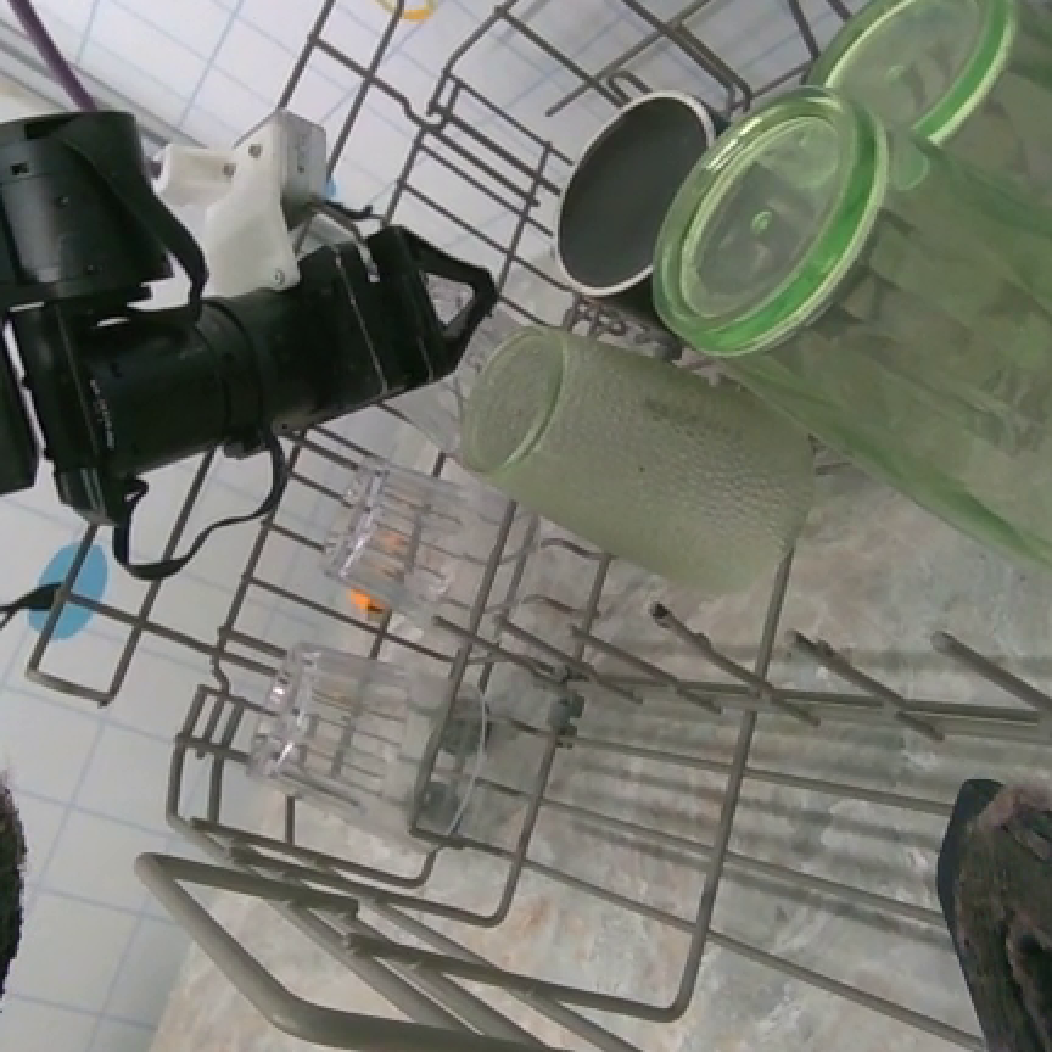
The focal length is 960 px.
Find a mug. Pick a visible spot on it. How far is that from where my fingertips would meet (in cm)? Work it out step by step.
Where the fingertips would meet: pixel (477, 836), depth: about 9.5 cm
Mug: pixel (631, 183), depth: about 35.7 cm
Ahead = object depth - fingertip depth = 35.7 - 9.5 = 26.2 cm
Right of the fingertips: about 6.3 cm
Down from the fingertips: about -14.9 cm
Straight-line distance = sqrt(ahead^2 + right^2 + down^2) = sqrt(26.2^2 + 6.3^2 + (-14.9)^2) = 30.8 cm
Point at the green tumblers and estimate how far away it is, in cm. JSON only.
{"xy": [641, 456], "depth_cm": 32.0}
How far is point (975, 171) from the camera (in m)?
0.201
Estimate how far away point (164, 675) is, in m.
0.803
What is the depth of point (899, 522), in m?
0.360
